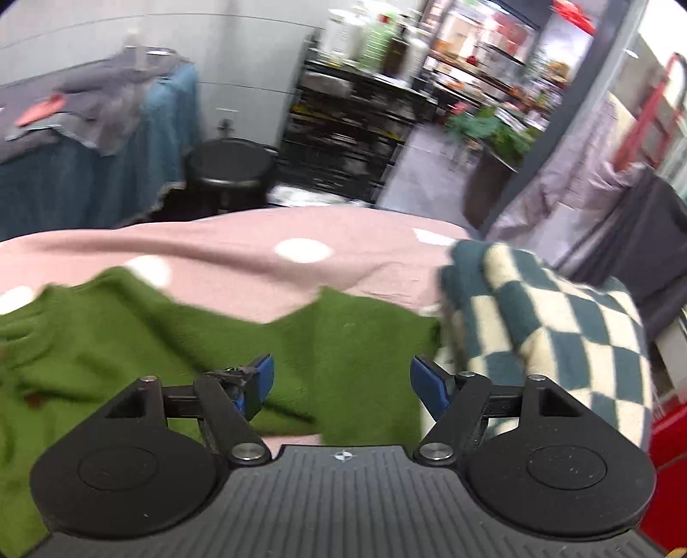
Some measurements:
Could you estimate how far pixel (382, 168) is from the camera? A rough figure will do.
84 cm
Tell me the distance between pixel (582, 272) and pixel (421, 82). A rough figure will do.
121 cm
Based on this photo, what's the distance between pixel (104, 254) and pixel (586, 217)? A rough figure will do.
177 cm
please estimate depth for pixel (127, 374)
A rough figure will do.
21 cm
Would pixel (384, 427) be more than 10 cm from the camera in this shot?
yes
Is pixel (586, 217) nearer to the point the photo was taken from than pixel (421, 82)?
no
